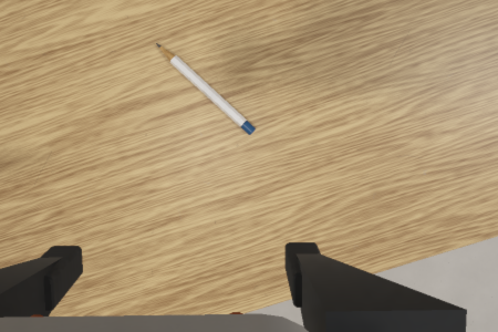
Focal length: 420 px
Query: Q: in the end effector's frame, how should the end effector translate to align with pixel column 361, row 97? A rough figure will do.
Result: 13 centimeters right and 3 centimeters up, then it's aligned.
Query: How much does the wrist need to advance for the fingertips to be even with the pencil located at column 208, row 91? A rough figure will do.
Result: 26 centimeters or so.
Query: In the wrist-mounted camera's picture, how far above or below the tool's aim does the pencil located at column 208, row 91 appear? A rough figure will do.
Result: You need 4 centimeters up.
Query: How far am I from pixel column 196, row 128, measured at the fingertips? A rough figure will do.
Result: That's about 26 centimeters.
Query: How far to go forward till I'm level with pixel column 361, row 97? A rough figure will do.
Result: Roughly 26 centimeters.
